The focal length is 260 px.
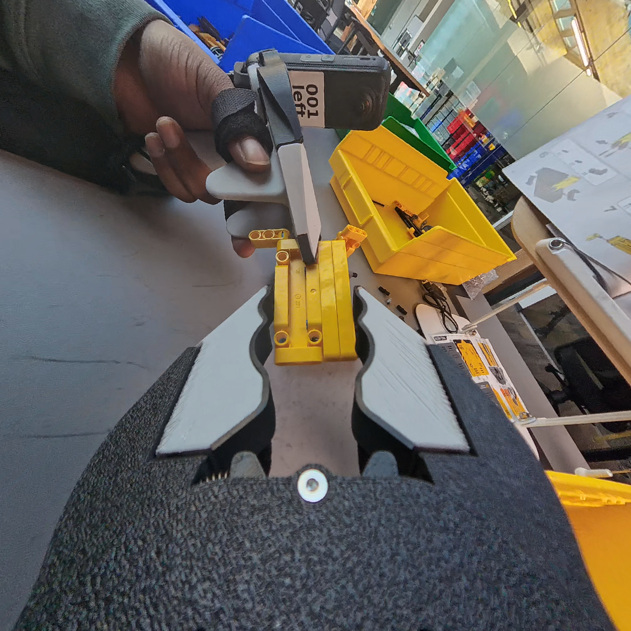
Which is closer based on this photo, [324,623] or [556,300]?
[324,623]

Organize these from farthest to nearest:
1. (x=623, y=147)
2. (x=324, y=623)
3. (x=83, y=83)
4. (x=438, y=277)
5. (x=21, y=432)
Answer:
(x=438, y=277)
(x=623, y=147)
(x=83, y=83)
(x=21, y=432)
(x=324, y=623)

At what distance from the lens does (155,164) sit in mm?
177

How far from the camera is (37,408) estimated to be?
12.5cm

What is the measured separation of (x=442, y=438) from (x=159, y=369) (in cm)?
16.0

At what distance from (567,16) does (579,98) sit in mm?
1165

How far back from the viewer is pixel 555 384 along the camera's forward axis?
8.137ft

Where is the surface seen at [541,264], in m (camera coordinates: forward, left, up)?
(0.277, -0.236, 0.053)

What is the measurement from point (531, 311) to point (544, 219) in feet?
13.115

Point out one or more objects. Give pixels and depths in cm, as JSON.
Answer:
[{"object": "picture booklet", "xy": [478, 362], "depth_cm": 37.9}, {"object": "yellow panel block", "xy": [312, 300], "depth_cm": 13.8}]

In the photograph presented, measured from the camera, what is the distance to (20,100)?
178 millimetres

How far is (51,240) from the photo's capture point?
0.539 feet

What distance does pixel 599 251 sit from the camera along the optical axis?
237 millimetres

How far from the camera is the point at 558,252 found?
25.1 centimetres

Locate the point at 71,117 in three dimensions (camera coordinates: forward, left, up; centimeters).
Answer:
(19.3, 17.7, 14.4)

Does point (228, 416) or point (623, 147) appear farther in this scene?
point (623, 147)

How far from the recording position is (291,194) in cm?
14.2

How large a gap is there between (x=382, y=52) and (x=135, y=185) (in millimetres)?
3593
